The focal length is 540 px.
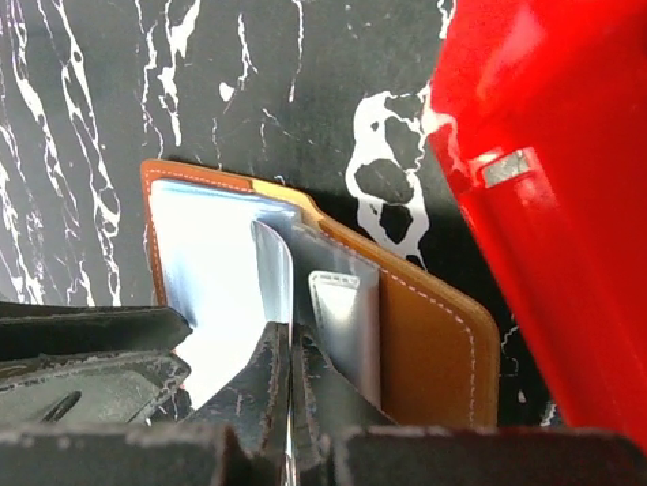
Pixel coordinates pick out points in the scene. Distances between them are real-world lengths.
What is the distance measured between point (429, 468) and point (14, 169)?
1.140 feet

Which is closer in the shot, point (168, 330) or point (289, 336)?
point (289, 336)

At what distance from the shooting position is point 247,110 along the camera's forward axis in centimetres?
16.2

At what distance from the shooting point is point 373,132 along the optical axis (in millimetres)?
134

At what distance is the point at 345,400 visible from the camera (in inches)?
3.52

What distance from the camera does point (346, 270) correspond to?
0.138 m

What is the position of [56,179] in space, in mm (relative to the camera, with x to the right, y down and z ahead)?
(-141, -34, 276)

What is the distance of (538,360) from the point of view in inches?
3.32

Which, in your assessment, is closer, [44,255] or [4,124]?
[4,124]

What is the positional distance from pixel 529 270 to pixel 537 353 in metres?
0.015

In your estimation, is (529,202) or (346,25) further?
(346,25)

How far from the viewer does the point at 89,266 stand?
11.08 inches

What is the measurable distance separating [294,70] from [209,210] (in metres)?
0.056

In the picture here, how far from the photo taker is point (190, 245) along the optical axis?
7.37 inches

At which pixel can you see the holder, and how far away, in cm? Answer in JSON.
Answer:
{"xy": [429, 332], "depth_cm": 13.0}

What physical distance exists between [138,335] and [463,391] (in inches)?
4.95

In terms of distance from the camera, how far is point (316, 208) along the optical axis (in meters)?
0.150

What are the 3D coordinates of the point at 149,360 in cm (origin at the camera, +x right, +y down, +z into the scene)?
(-5.7, 3.8, 17.0)
